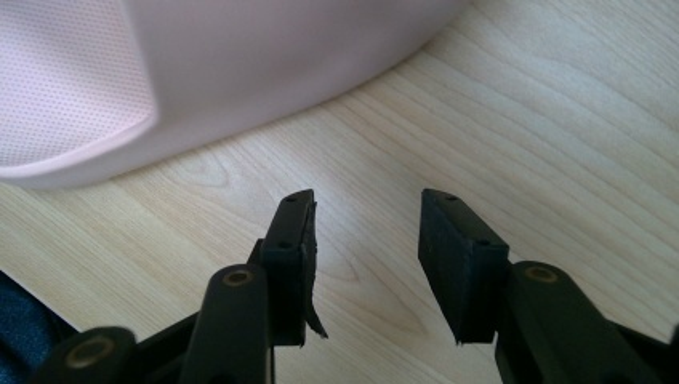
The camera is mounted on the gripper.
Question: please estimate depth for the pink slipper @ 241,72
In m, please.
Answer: 0.115m

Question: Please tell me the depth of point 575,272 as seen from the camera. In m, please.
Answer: 0.149m

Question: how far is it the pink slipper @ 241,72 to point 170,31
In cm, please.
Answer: 2.5cm

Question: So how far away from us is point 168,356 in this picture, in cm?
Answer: 6.3cm

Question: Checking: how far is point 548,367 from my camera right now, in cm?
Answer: 5.0cm

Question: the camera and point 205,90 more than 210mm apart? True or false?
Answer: false

